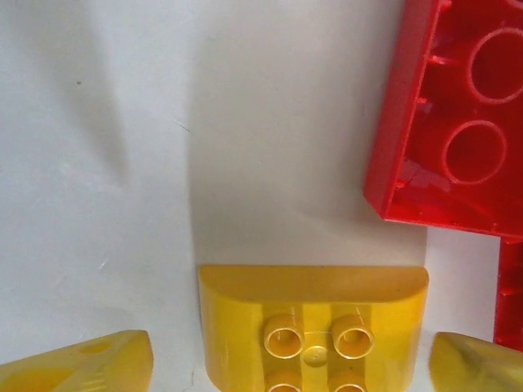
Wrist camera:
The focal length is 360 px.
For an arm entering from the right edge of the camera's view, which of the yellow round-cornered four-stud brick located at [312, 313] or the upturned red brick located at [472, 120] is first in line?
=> the upturned red brick
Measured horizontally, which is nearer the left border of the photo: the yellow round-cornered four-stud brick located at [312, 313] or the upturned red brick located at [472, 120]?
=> the yellow round-cornered four-stud brick
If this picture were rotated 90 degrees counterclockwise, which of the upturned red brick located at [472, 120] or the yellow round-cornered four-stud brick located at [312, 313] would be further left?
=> the upturned red brick
